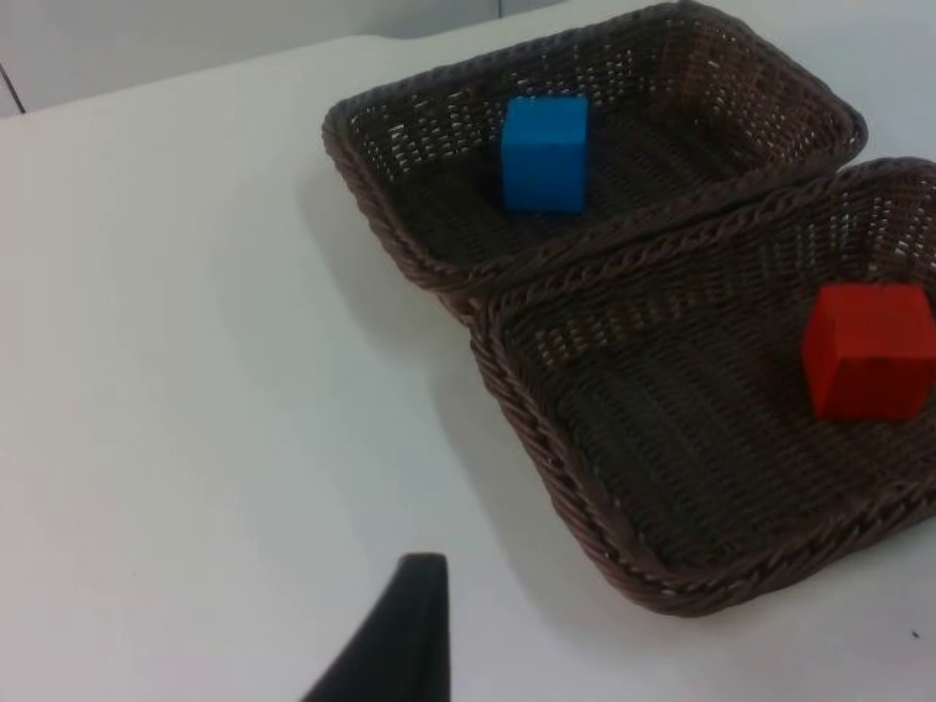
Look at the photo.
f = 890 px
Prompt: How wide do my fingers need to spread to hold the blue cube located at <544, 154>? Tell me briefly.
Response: The blue cube located at <544, 154> is roughly 0.052 m across.

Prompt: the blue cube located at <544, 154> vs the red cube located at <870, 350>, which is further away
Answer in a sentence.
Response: Of the pair the blue cube located at <544, 154> and the red cube located at <870, 350>, the one farther out is the blue cube.

